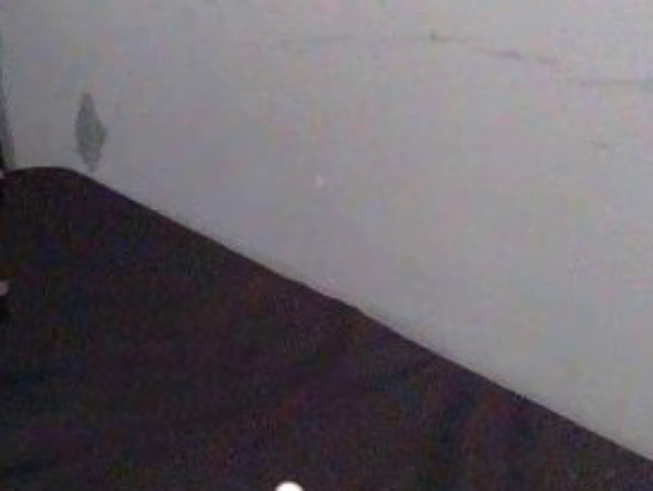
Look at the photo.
Operator: what depth is pixel (x=546, y=17) at
Answer in millimetres.
Robot: 437 mm or so.
Operator: how far is it pixel (x=439, y=380) to pixel (x=413, y=177)
Answer in millimetres.
Robot: They're about 113 mm apart.
Operator: From this vantage point, how far off is pixel (x=554, y=337)? Answer in millimetres.
Robot: Roughly 486 mm.
Operator: Are the camera and pixel (x=427, y=392) separated by more than 1000 mm? Yes or no?
Robot: no
Operator: Relative to the camera, is pixel (x=189, y=284) farther off than pixel (x=439, y=380)? Yes or no?
Robot: yes
Operator: What is the distance between pixel (x=554, y=337) and pixel (x=289, y=20), measured point to point? Answer in millimetres.
Robot: 251 mm or so.
